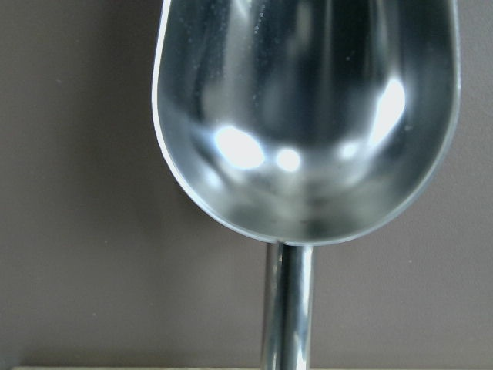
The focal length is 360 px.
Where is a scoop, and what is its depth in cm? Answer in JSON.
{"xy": [305, 113], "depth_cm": 12.8}
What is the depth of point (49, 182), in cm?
17.5
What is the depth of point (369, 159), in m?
0.121
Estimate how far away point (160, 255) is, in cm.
18.2
